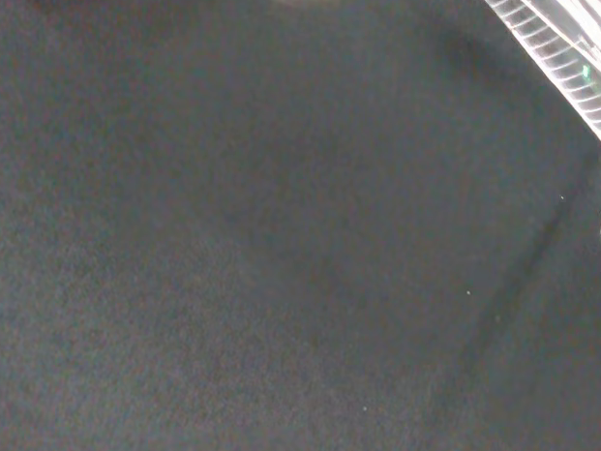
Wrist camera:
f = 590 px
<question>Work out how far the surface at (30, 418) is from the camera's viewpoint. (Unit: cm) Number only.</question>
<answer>23.7</answer>
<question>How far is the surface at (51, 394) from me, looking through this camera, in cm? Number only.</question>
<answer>23.8</answer>
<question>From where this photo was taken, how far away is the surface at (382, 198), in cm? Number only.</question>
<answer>25.6</answer>
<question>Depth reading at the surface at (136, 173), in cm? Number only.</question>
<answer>24.2</answer>
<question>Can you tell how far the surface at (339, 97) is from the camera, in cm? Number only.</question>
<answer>25.3</answer>
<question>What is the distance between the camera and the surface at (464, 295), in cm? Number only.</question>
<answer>26.0</answer>
